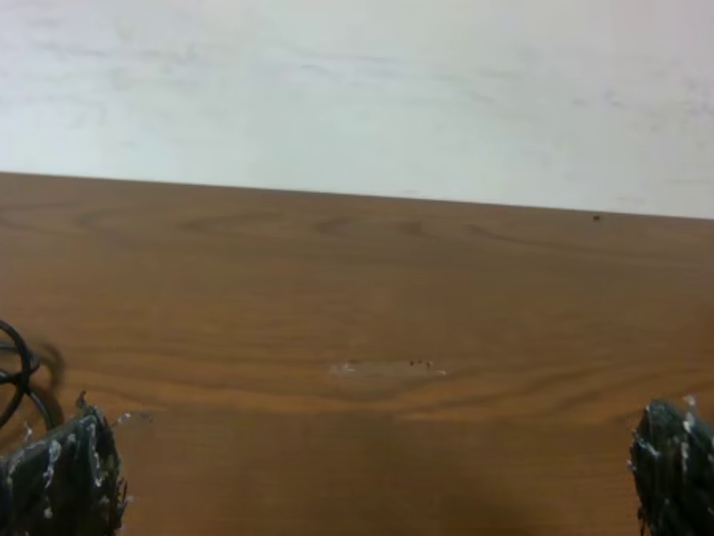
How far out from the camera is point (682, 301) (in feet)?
1.477

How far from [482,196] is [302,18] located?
0.907 feet

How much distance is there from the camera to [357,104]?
0.554 m

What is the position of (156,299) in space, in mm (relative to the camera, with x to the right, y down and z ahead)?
(-157, 25, 407)

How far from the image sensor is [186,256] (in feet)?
1.532

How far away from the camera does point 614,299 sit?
17.56 inches

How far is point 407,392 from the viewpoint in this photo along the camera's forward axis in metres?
0.336

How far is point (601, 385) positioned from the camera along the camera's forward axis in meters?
0.351

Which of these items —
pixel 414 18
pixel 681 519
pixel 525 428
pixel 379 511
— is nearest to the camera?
pixel 681 519

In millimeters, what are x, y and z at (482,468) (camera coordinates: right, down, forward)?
(70, 112, 287)

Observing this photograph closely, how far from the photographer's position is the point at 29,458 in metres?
0.075

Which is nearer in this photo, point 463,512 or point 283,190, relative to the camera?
point 463,512

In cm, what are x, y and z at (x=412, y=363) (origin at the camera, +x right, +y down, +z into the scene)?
(3.9, 6.6, 35.9)

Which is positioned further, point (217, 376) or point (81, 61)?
point (81, 61)

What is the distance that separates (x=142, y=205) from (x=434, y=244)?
0.308 metres

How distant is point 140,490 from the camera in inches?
10.41

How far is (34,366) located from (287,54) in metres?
0.369

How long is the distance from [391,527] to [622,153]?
504 mm

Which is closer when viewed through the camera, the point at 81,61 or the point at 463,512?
the point at 463,512

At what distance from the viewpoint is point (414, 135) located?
1.871ft

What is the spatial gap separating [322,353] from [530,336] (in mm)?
161

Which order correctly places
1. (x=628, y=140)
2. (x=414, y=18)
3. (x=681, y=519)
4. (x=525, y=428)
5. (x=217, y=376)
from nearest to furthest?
(x=681, y=519) → (x=525, y=428) → (x=217, y=376) → (x=414, y=18) → (x=628, y=140)

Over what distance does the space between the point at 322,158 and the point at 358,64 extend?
108 millimetres
